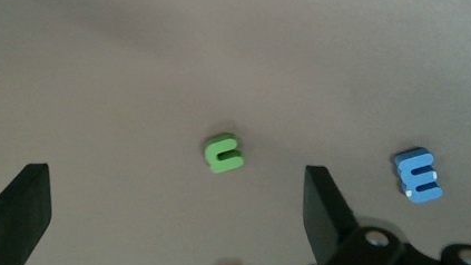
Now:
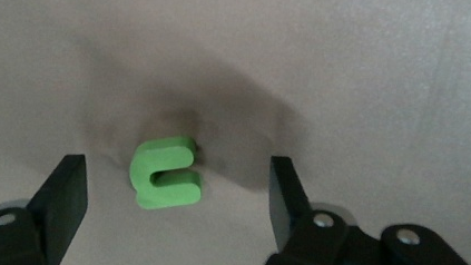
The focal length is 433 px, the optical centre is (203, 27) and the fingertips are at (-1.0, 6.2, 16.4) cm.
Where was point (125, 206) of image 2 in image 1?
[204, 173]
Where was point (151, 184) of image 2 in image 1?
[217, 159]
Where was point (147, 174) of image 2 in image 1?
[215, 155]
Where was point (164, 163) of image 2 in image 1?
[223, 148]
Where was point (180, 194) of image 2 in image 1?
[232, 162]
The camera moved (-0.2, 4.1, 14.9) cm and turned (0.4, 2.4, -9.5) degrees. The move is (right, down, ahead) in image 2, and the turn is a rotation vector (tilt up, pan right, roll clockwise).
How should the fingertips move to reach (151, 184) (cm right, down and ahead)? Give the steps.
Same point in image 1: (217, 159)
Lens distortion: small, but there's too little parallax to triangulate reliably
Depth by eye: about 15.3 cm
Right of the camera = (x - centre x) * depth / focal length = (151 - 203) * 15.3 / 433 = -1.8 cm
Down from the camera = (y - centre y) * depth / focal length = (184 - 27) * 15.3 / 433 = 5.5 cm
From the fingertips = (right, down, depth) - fingertips = (-1.8, 5.5, 15.3) - (-1.0, 6.2, 16.4) = (-0.8, -0.7, -1.1) cm
Between the fingers? yes
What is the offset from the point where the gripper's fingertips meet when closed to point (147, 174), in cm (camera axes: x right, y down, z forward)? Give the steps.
Same point in image 1: (215, 155)
Lens distortion: small, but there's too little parallax to triangulate reliably
Depth by eye: about 15.2 cm
Right of the camera = (x - centre x) * depth / focal length = (147 - 203) * 15.2 / 433 = -2.0 cm
Down from the camera = (y - centre y) * depth / focal length = (174 - 27) * 15.2 / 433 = 5.2 cm
From the fingertips = (right, down, depth) - fingertips = (-2.0, 5.2, 15.2) - (-1.0, 6.2, 16.4) = (-1.0, -1.0, -1.2) cm
Between the fingers? maybe
